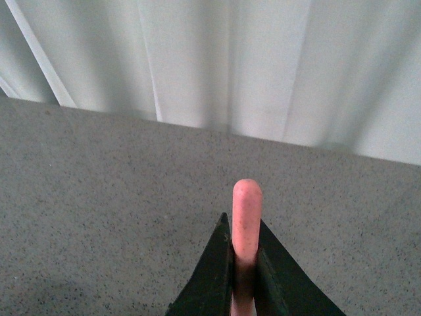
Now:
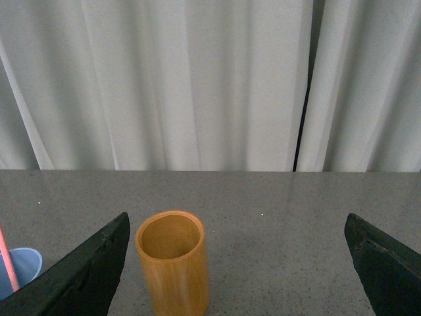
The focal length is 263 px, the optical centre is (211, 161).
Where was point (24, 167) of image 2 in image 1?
[39, 99]
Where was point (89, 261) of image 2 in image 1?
on the gripper
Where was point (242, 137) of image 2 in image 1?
[370, 101]
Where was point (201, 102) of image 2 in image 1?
[322, 32]
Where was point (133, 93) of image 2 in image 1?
[194, 0]
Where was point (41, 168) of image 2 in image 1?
[61, 105]
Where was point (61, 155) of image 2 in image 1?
[83, 91]
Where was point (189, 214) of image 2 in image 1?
out of view
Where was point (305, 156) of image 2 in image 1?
out of view
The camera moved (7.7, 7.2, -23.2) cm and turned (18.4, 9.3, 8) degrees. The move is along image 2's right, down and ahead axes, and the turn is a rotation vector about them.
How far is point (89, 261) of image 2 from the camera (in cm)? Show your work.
Same point in image 1: it moves with the camera, so can't triangulate
Estimated depth ≈ 7.3 cm
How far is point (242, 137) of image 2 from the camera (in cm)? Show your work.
Same point in image 1: (370, 101)
Lens distortion: small
Corrected for the turn = (370, 101) rotated by (-18.4, -9.3, -8) degrees = (310, 171)
Parallax in x = 310 - 242 = 68 px
Pixels from centre = 310 - 211 = 99 px
Depth = (focal length * move right - pixels from centre * move ahead) / parallax = (263 * 7.7 - 99 * (-23.2)) / 68 = (2025.1 - (-2296.8)) / 68 = 4321.9 / 68 = 63.6 cm
